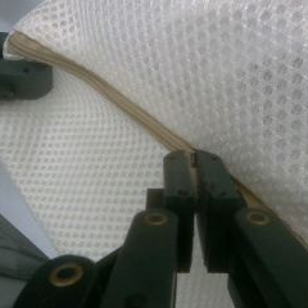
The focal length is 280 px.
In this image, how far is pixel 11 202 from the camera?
0.204 metres

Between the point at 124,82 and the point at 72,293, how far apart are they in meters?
0.089

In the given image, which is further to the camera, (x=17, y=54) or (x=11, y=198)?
(x=11, y=198)

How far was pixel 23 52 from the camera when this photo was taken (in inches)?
4.57

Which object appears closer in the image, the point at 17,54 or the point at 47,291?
the point at 47,291

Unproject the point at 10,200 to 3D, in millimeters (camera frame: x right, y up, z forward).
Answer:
(-103, -34, 204)

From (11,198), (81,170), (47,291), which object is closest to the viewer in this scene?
(47,291)

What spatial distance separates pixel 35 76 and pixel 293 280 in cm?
11.6

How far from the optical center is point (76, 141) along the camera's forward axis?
135 mm

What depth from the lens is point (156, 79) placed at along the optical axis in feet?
0.372

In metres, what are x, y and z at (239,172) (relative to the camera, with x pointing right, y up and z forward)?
(0.028, -0.006, 0.091)

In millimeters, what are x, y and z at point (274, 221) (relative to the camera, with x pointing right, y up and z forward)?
(29, -16, 65)

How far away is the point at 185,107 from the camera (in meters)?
0.098

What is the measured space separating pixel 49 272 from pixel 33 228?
0.156 meters

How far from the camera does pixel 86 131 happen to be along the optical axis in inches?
5.26

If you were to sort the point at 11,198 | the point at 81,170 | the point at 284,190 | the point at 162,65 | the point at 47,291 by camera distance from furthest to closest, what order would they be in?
the point at 11,198 → the point at 81,170 → the point at 162,65 → the point at 284,190 → the point at 47,291

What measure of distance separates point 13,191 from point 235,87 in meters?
0.175

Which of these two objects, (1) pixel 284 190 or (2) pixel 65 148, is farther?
(2) pixel 65 148

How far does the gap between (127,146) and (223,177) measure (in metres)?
0.056

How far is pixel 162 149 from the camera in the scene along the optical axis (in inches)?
4.51

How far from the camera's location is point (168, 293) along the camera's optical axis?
0.049 metres

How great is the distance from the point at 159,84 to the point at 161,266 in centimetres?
7.8

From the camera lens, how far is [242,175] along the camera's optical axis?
9.0cm
